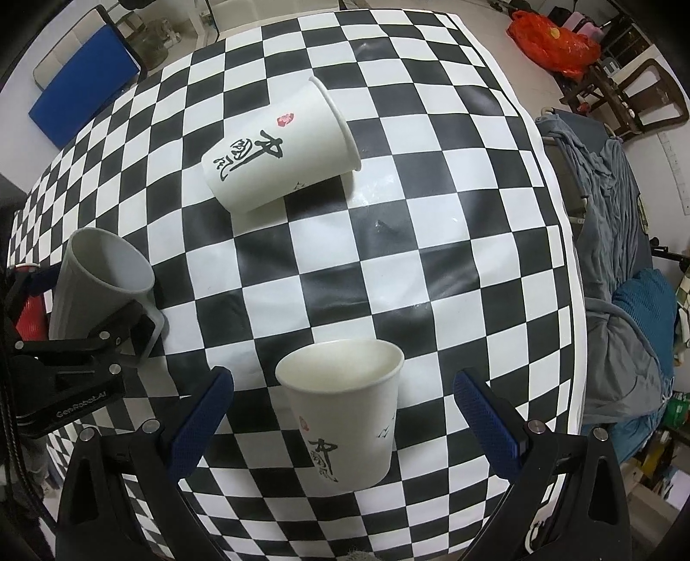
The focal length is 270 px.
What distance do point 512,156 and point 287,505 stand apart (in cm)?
39.7

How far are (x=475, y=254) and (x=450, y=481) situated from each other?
0.691 feet

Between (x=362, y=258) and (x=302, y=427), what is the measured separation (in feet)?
0.39

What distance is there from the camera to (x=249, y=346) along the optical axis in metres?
0.19

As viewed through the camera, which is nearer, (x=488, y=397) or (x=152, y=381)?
(x=488, y=397)

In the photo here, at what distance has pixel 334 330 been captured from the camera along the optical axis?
191 millimetres

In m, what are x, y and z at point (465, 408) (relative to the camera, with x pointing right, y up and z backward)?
(0.053, -0.050, -0.100)

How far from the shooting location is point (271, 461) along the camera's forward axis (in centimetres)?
19.2

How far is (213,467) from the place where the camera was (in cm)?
19.2

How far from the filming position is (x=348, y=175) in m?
0.19

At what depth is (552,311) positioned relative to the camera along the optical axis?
191 millimetres

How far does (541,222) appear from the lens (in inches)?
7.46

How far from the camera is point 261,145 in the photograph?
0.423ft

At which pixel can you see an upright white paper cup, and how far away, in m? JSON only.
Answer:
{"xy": [345, 406], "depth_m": 0.122}

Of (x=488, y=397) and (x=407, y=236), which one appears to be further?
(x=407, y=236)

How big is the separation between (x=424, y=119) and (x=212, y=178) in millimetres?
178

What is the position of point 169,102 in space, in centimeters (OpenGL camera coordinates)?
(-19.0, 20.7, -18.6)

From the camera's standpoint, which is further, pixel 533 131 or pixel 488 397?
pixel 533 131
